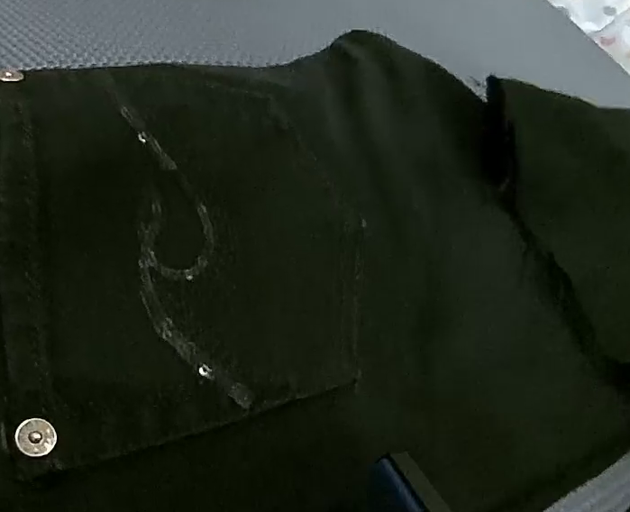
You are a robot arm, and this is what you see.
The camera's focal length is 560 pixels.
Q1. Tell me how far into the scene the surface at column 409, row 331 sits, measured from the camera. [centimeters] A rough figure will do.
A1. 19 centimeters

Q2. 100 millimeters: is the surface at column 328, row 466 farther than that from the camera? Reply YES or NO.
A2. YES

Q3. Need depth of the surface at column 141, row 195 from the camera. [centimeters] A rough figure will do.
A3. 16 centimeters

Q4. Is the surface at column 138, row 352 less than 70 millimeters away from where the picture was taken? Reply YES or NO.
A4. NO

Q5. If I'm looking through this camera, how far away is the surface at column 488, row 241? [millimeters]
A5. 238 millimeters

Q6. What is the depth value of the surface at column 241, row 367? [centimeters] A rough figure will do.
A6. 15 centimeters

